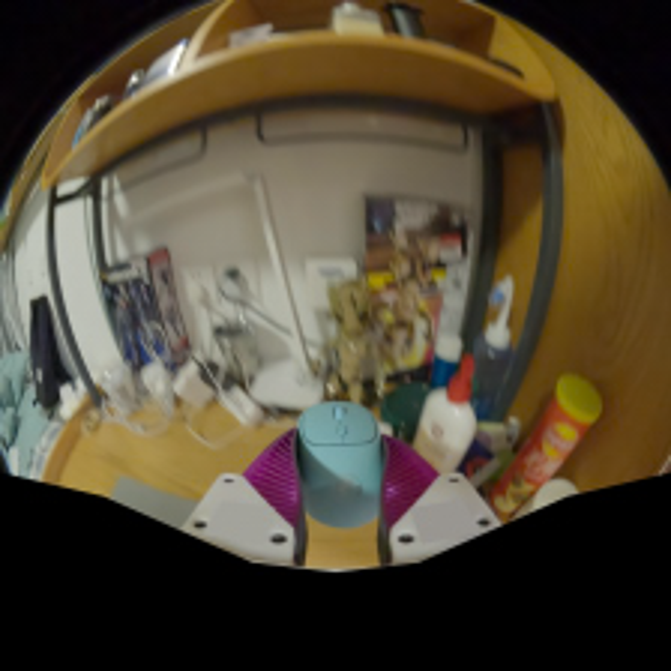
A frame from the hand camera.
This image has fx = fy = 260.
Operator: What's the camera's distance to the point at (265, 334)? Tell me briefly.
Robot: About 55 centimetres from the camera.
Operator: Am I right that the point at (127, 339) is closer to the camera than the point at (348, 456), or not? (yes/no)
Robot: No.
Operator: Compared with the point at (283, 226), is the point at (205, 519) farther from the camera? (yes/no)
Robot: No.
